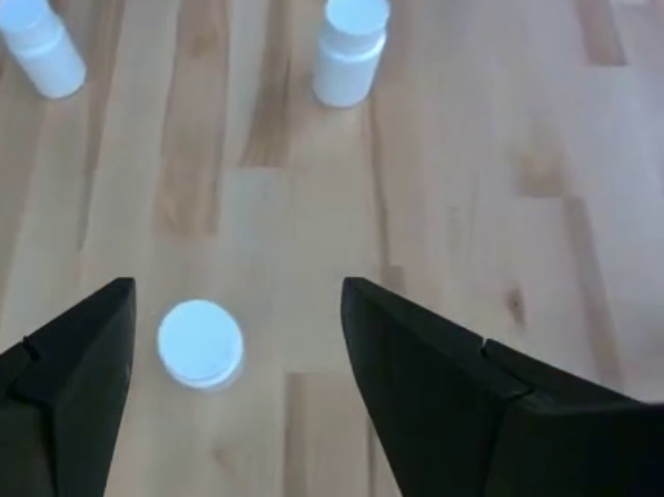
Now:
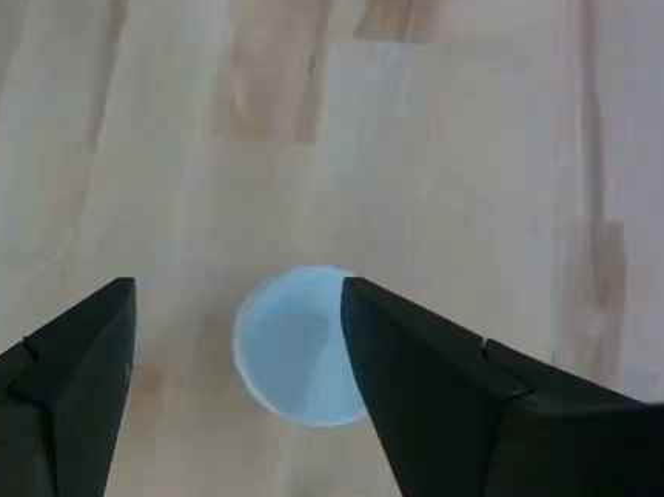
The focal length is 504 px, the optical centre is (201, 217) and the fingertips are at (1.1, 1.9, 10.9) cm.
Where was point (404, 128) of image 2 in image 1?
[271, 221]
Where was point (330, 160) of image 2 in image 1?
[227, 245]
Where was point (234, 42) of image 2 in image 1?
[165, 174]
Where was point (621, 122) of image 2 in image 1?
[398, 207]
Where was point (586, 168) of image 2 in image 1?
[378, 235]
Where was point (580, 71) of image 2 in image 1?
[373, 179]
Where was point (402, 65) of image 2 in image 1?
[268, 181]
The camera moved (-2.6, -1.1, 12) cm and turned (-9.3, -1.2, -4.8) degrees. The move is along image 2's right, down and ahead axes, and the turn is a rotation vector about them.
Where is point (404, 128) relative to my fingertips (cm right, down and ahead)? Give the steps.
Match in image 1: (271, 221)
Lens distortion: small
Corrected for the turn = (271, 221) rotated by (9.3, 1.2, 4.8) degrees = (286, 145)
Parallax in x = 286 - 404 = -118 px
Pixels from centre = 286 - 201 = 85 px
Depth = (focal length * move right - pixels from centre * move ahead) / parallax = (504 * (-2.6) - 85 * 12) / (-118) = (-1310.4 - 1020) / (-118) = -2330.4 / (-118) = 19.7 cm
Right of the camera = (x - centre x) * depth / focal length = (404 - 201) * 19.7 / 504 = 7.9 cm
Down from the camera = (y - centre y) * depth / focal length = (128 - 217) * 19.7 / 504 = -3.5 cm
Offset = (right, down, depth) - fingertips = (7.9, -3.5, 19.7) - (1.1, 1.9, 10.9) = (6.8, -5.4, 8.8) cm
Would closing now pinch that exact spot? no
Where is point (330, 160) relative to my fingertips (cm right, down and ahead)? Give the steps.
Match in image 1: (227, 245)
Lens distortion: small
Corrected for the turn = (227, 245) rotated by (9.3, 1.2, 4.8) degrees = (239, 166)
Parallax in x = 239 - 330 = -91 px
Pixels from centre = 239 - 201 = 38 px
Depth = (focal length * move right - pixels from centre * move ahead) / parallax = (504 * (-2.6) - 38 * 12) / (-91) = (-1310.4 - 456) / (-91) = -1766.4 / (-91) = 19.4 cm
Right of the camera = (x - centre x) * depth / focal length = (330 - 201) * 19.4 / 504 = 5.0 cm
Down from the camera = (y - centre y) * depth / focal length = (160 - 217) * 19.4 / 504 = -2.2 cm
Offset = (right, down, depth) - fingertips = (5.0, -2.2, 19.4) - (1.1, 1.9, 10.9) = (3.9, -4.1, 8.5) cm
Would closing now pinch that exact spot? no
